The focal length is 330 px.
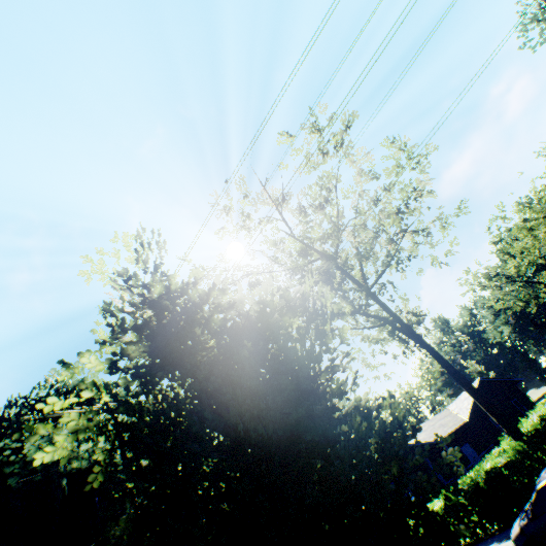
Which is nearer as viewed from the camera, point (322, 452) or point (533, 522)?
point (322, 452)

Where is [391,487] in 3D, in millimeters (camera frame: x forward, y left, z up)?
(2907, -1071, -1926)

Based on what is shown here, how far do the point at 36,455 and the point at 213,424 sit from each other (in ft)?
6.72

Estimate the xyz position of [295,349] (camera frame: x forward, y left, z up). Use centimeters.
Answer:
(284, -20, -66)

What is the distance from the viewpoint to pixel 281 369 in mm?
4317

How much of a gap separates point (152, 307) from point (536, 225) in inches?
2015

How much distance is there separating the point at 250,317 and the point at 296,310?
102 cm

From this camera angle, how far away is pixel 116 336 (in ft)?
13.8

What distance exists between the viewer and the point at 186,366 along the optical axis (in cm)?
364

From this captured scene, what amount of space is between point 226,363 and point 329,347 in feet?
5.10

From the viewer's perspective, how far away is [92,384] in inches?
164

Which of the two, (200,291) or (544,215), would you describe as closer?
(200,291)

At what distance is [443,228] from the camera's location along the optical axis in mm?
21304

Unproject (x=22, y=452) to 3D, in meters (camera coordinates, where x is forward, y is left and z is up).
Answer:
(22.03, 15.94, -11.46)

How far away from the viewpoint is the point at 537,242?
4231 centimetres

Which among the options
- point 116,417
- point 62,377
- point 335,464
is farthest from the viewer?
point 116,417

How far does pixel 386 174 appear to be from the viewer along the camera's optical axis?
2275 centimetres

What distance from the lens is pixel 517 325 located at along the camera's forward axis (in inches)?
2983

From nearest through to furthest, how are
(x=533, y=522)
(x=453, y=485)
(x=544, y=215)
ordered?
(x=453, y=485)
(x=533, y=522)
(x=544, y=215)

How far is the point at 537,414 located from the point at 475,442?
10.3 m

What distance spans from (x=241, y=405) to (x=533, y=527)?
1219 centimetres

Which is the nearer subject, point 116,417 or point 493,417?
point 116,417

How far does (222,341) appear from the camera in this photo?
14.7 feet
